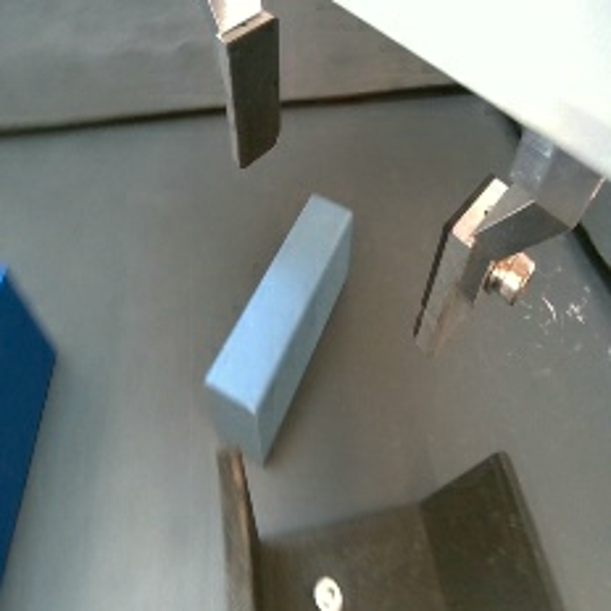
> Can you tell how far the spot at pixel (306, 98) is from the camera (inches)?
Its depth is about 13.1 inches.
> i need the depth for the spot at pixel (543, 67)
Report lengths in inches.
About 2.4 inches.
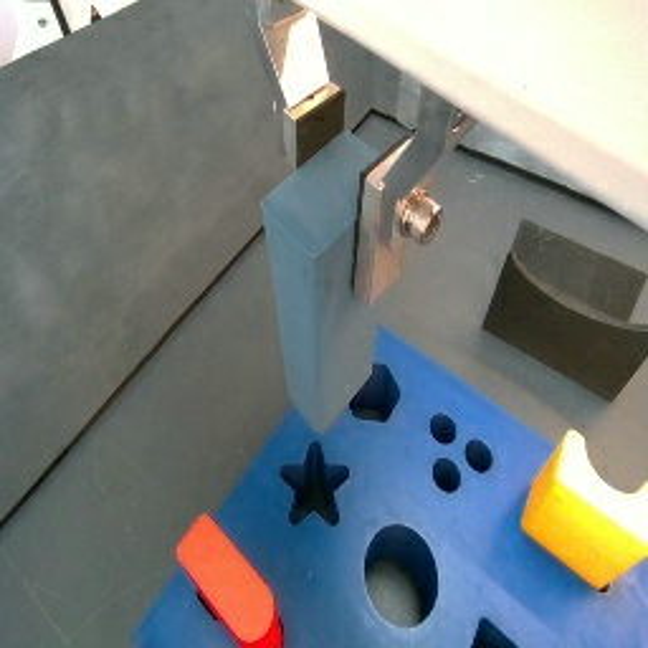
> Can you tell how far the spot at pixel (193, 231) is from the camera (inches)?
Its depth is about 15.9 inches.
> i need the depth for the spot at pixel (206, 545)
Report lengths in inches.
About 7.4 inches.
